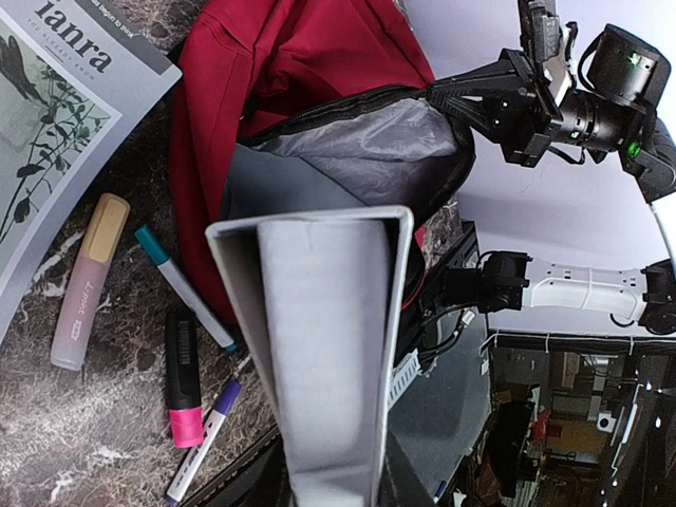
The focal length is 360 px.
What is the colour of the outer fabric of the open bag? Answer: The outer fabric of the open bag is red.
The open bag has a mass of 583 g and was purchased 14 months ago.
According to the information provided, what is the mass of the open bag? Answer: The mass of the open bag is 583 g.
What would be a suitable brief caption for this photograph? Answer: Robot workspace with bag and markers
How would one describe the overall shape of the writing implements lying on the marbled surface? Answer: Long and slender
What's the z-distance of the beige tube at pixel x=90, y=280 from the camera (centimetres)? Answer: 19.4
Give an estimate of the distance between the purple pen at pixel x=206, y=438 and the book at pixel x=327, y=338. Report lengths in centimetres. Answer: 25.6
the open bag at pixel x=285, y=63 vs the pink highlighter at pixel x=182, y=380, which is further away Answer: open bag
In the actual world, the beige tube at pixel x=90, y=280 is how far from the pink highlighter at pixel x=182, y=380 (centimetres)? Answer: 9.9
